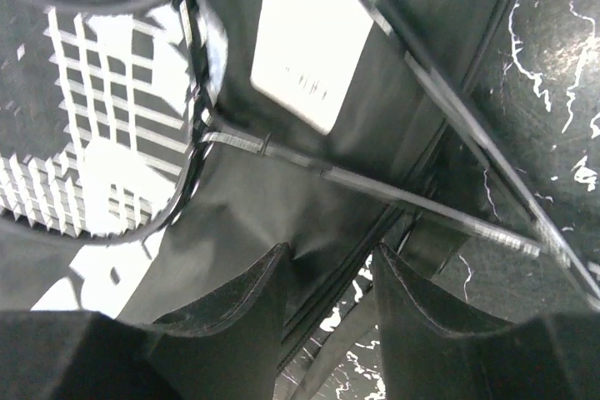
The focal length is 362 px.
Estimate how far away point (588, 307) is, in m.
0.159
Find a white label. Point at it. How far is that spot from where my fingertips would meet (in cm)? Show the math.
Where the fingertips would meet: at (330, 252), depth ≈ 14.9 cm
White label: at (313, 50), depth ≈ 11.9 cm
Forward = object depth - fingertip depth = 11.9 - 14.9 = -3.0 cm
Right of the fingertips ≈ -0.5 cm
Down from the fingertips ≈ -7.1 cm
Total distance = √(forward² + right² + down²) = √((-3.0)² + (-0.5)² + (-7.1)²) = 7.7 cm
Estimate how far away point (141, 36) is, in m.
0.129
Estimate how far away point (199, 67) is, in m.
0.132
